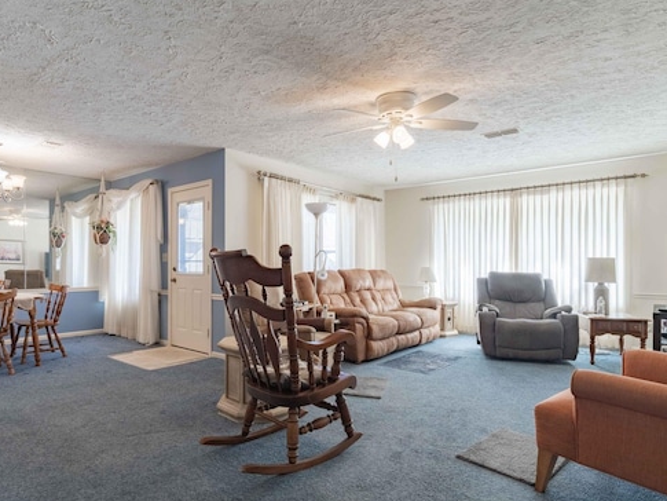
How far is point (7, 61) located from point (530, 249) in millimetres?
6205

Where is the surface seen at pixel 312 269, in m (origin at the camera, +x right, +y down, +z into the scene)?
(-0.32, 0.27, 5.93)

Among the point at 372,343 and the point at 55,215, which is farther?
the point at 55,215

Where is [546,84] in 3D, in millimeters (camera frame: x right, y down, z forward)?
(1575, -1235, 3301)

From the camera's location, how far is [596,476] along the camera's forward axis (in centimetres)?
218

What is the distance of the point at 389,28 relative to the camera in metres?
2.42

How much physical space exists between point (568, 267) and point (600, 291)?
636 mm

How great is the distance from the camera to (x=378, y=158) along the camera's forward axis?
216 inches

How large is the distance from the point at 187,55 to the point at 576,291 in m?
5.50

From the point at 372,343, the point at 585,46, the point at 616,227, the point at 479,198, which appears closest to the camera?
the point at 585,46

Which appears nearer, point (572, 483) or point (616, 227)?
point (572, 483)

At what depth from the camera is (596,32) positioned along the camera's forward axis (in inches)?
102

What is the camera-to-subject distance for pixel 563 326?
476 centimetres

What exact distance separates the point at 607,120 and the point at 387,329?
292 cm

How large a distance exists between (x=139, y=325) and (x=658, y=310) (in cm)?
569

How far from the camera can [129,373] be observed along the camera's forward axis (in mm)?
3851

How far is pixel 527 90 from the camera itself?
3.40 meters

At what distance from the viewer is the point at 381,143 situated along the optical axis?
3484 mm

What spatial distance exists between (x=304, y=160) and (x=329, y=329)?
8.30 ft

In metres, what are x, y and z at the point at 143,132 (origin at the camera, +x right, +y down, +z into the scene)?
(-1.95, -1.20, 4.08)

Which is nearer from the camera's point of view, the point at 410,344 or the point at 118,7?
the point at 118,7

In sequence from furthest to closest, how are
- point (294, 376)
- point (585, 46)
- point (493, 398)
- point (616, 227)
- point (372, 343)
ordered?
point (616, 227) → point (372, 343) → point (493, 398) → point (585, 46) → point (294, 376)

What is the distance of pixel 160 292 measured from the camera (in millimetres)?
5444
